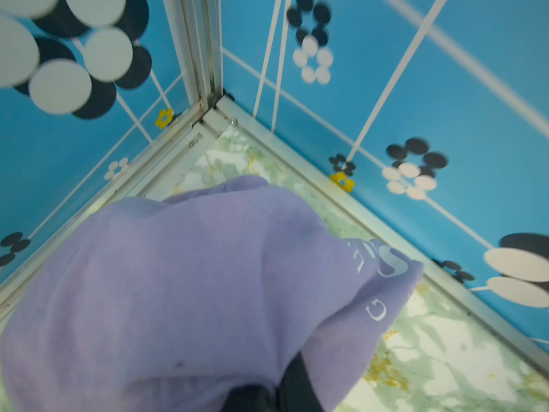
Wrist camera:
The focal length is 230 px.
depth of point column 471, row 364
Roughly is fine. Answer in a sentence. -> The camera sees point column 471, row 364 at a depth of 308 mm.
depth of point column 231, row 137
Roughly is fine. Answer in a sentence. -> The camera sees point column 231, row 137 at a depth of 316 mm.
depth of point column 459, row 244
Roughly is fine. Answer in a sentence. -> The camera sees point column 459, row 244 at a depth of 308 mm.
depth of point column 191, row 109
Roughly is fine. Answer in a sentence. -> The camera sees point column 191, row 109 at a depth of 339 mm.
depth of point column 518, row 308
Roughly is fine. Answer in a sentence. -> The camera sees point column 518, row 308 at a depth of 332 mm.
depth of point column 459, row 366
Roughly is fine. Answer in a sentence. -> The camera sees point column 459, row 366 at a depth of 304 mm.
